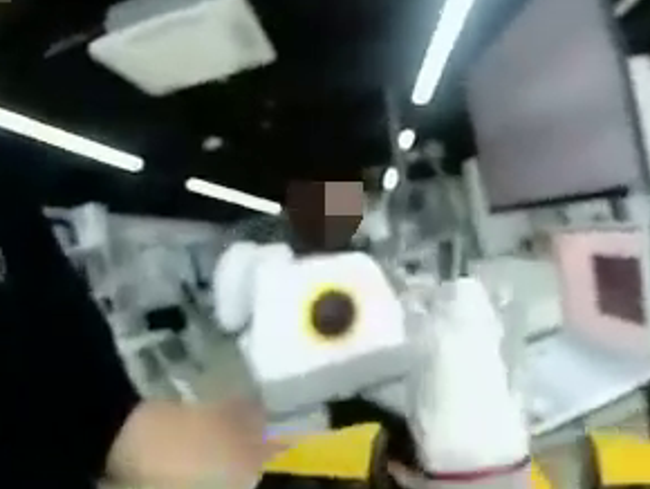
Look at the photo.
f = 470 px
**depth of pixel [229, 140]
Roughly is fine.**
5.28 meters or so.

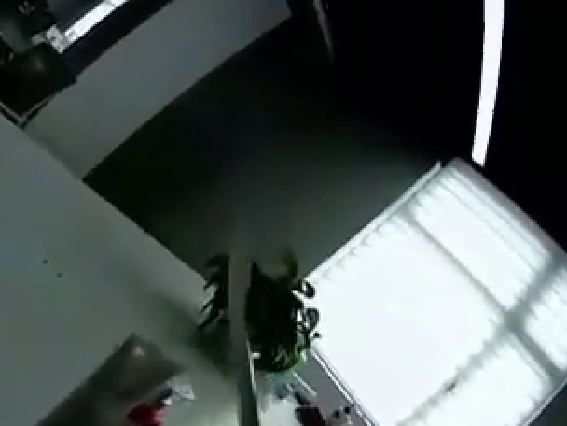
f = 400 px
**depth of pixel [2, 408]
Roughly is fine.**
0.27 meters or so.

